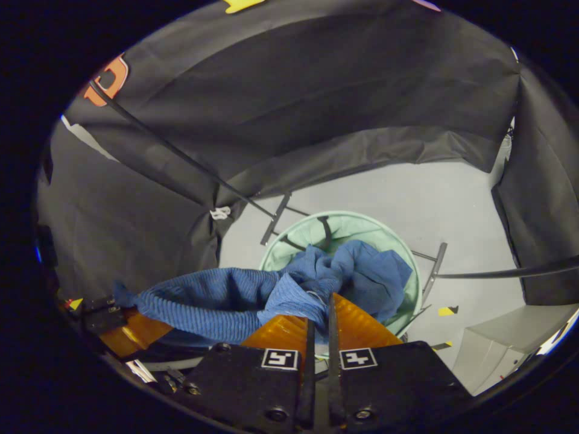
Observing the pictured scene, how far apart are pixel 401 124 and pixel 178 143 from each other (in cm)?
95.6

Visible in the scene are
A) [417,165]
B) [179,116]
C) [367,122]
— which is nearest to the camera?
[179,116]

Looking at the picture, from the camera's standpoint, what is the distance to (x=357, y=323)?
0.089 meters

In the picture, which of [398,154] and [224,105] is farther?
[398,154]

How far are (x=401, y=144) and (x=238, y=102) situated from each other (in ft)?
2.595

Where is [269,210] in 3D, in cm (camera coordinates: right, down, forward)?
(-11.2, -4.5, 109.6)

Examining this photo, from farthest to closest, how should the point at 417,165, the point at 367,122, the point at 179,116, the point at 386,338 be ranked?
the point at 417,165 > the point at 367,122 > the point at 179,116 > the point at 386,338

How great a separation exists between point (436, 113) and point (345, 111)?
0.443m

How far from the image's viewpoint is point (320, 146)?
2.822ft

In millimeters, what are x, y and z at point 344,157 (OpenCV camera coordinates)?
(267, -344, 897)

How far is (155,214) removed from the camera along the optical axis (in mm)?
807

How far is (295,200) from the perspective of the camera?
107.5 cm

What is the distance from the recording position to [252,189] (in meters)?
0.972

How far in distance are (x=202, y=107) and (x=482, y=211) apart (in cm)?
129.1

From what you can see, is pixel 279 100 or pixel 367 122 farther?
pixel 367 122

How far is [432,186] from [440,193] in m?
0.057

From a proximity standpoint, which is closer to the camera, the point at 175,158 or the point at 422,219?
the point at 175,158

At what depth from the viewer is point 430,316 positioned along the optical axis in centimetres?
55.8

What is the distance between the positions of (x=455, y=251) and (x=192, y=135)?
3.973 feet

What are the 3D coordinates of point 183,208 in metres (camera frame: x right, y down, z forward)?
(-0.558, -0.054, 0.897)

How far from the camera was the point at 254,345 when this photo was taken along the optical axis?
76 millimetres

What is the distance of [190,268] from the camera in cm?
108.4

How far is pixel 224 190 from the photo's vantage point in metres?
0.903
